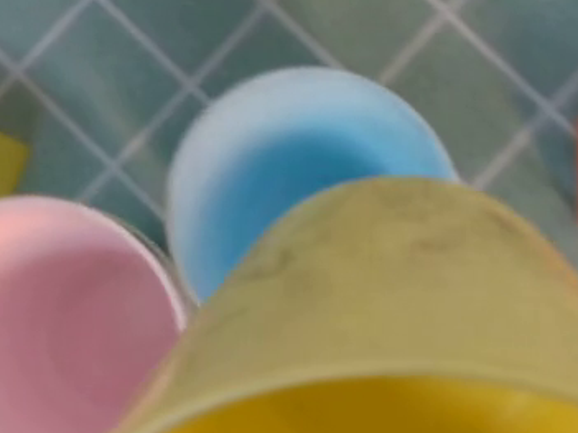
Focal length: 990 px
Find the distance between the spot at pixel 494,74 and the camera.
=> I'd estimate 33.7 centimetres.
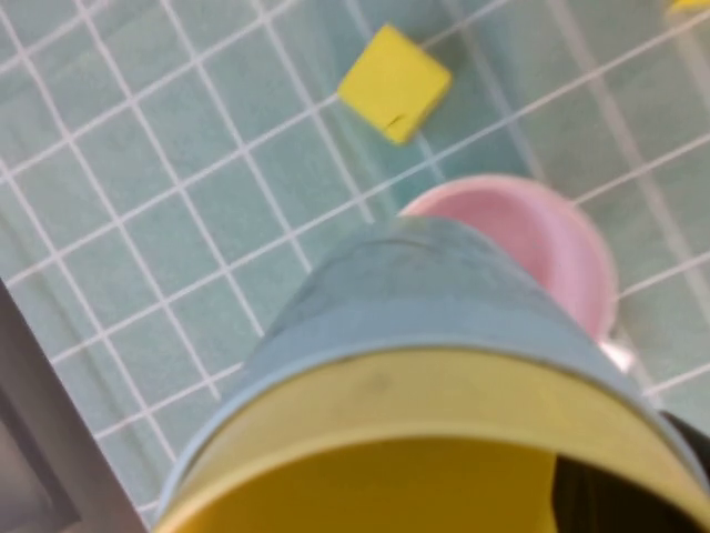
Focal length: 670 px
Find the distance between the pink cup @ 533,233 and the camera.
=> I'd estimate 28.7 centimetres.
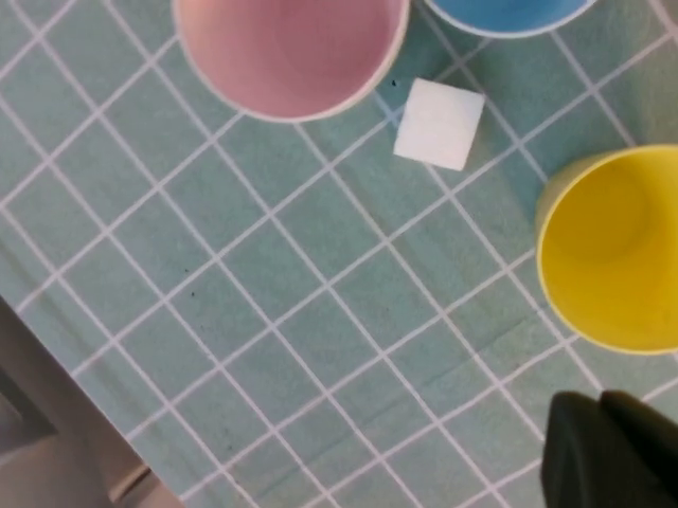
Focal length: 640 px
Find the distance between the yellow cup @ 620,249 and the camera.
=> I'd estimate 29.4 centimetres.
